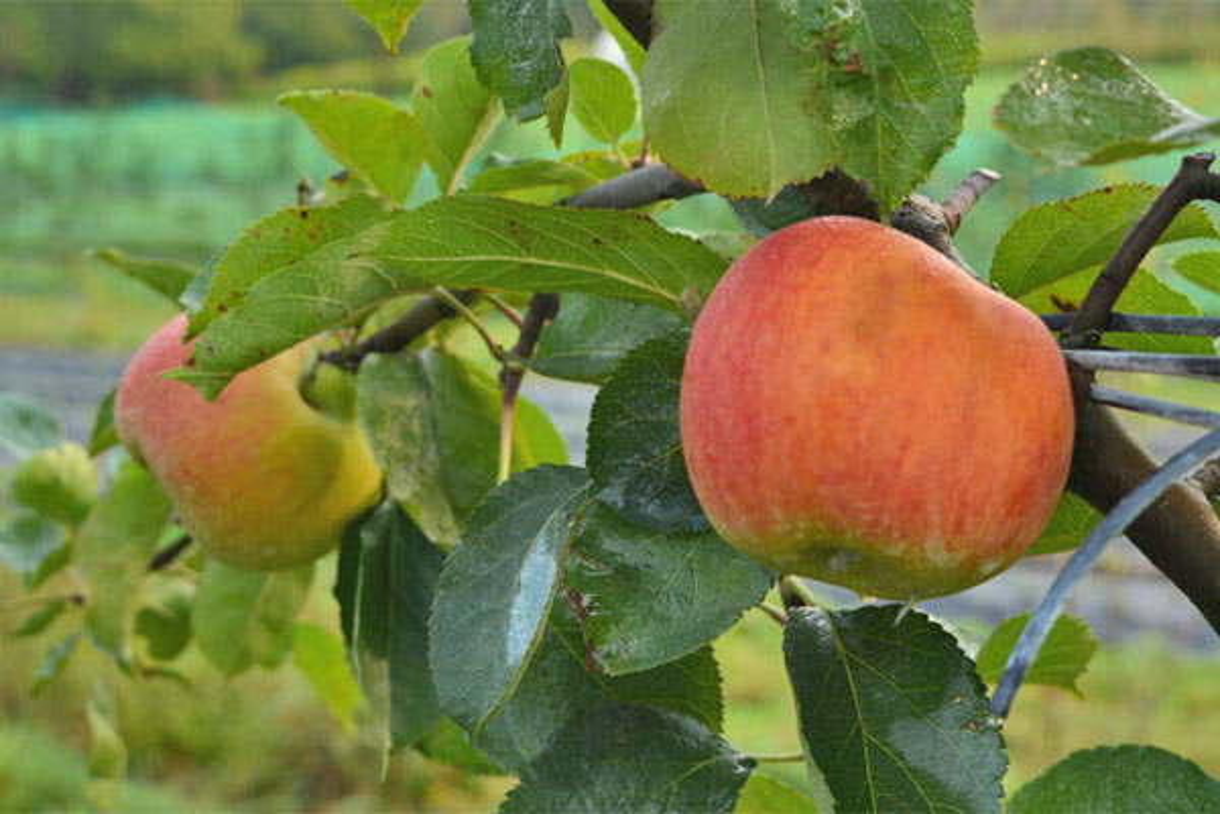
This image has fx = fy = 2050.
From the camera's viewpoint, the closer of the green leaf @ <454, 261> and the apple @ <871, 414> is the apple.
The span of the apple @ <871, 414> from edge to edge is 7.5 centimetres.
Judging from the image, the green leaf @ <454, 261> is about 12.1 centimetres long.
